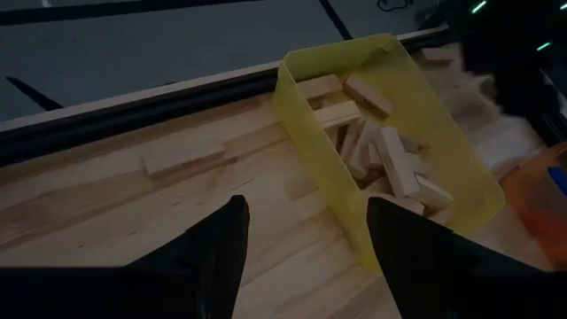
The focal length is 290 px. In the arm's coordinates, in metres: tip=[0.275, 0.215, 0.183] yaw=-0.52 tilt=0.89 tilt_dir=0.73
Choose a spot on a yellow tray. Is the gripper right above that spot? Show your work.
Yellow tray: at (373, 56)
Spot straight below the gripper: (225, 270)
Offset right in the image ≈ 0.169 m
Offset up in the image ≈ 0.280 m
Image right, in the arm's axes = (cos(yaw), sin(yaw)) = (cos(-0.52), sin(-0.52)) = (0.868, -0.497)
Image up, in the arm's axes = (-sin(yaw), cos(yaw)) = (0.497, 0.868)
Move = offset right * image right + offset up * image up = 0.169 * (0.868, -0.497) + 0.280 * (0.497, 0.868) = (0.286, 0.159) m
Target = tip + move = (0.275, 0.215) + (0.286, 0.159) = (0.561, 0.374) m
Length of the move = sqrt(0.286^2 + 0.159^2) = 0.327 m
Lined up (within 0.02 m)? 0.327 >= 0.02, so no
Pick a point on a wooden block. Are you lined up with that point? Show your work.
Wooden block: at (359, 89)
Spot straight below the gripper: (225, 270)
Offset right in the image ≈ 0.153 m
Offset up in the image ≈ 0.233 m
Image right, in the arm's axes = (cos(yaw), sin(yaw)) = (cos(-0.52), sin(-0.52)) = (0.868, -0.497)
Image up, in the arm's axes = (-sin(yaw), cos(yaw)) = (0.497, 0.868)
Move = offset right * image right + offset up * image up = 0.153 * (0.868, -0.497) + 0.233 * (0.497, 0.868) = (0.249, 0.126) m
Target = tip + move = (0.275, 0.215) + (0.249, 0.126) = (0.524, 0.341) m
Length of the move = sqrt(0.249^2 + 0.126^2) = 0.279 m
Lined up (within 0.02 m)? 0.279 >= 0.02, so no
